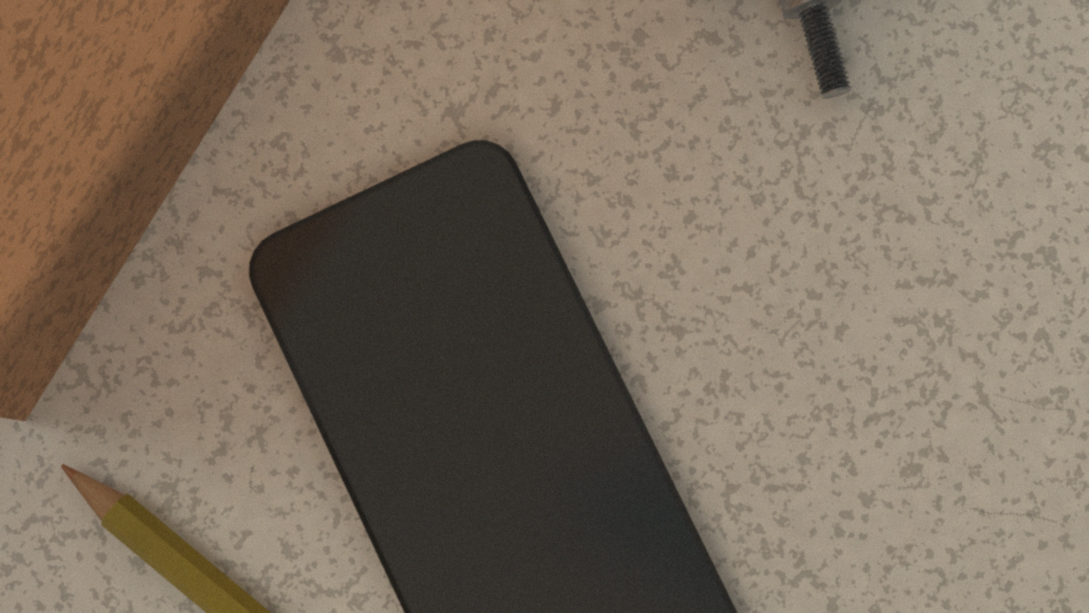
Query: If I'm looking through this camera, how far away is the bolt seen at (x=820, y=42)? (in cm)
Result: About 40.4 centimeters.
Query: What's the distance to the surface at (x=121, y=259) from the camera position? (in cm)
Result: About 40.3 centimeters.
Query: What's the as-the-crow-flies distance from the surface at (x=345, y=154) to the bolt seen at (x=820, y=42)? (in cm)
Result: About 12.3 centimeters.
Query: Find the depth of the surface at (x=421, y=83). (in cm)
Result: About 41.4 centimeters.
